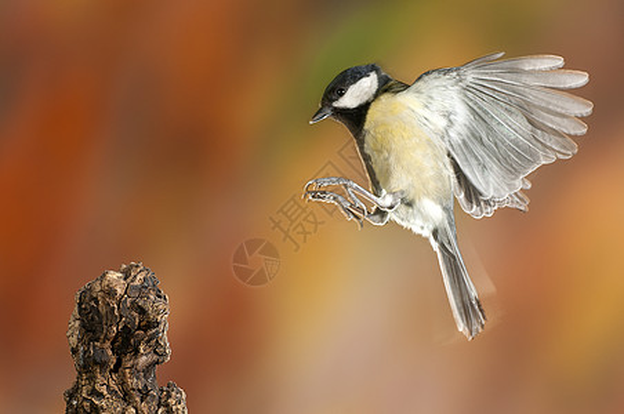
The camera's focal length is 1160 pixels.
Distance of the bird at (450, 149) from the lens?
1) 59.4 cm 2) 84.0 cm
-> 1) 59.4 cm
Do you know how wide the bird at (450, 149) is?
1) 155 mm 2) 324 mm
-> 1) 155 mm
